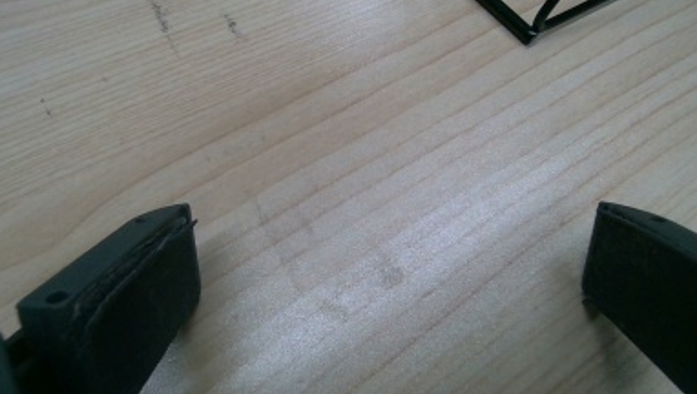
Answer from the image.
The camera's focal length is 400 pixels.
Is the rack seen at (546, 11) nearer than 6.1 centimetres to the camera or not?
No

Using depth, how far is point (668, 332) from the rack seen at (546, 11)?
Approximately 10.4 centimetres

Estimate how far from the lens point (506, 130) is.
Approximately 11.8 centimetres

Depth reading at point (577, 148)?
Approximately 11.4 centimetres

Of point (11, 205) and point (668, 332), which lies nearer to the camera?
Point (668, 332)

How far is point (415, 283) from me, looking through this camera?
Approximately 9.8 centimetres

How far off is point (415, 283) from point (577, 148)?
Approximately 6.4 centimetres

